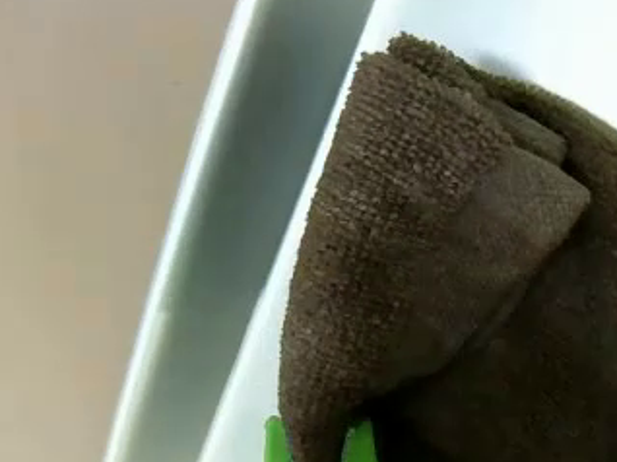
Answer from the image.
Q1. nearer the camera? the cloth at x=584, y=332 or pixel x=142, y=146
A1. the cloth at x=584, y=332

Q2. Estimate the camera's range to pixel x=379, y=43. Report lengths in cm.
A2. 15.3 cm

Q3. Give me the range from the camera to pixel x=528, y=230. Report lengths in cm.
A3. 12.0 cm

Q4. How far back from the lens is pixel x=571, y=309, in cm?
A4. 12.5 cm

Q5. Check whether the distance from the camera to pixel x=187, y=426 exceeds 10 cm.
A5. yes

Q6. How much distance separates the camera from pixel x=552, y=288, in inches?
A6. 5.0 in

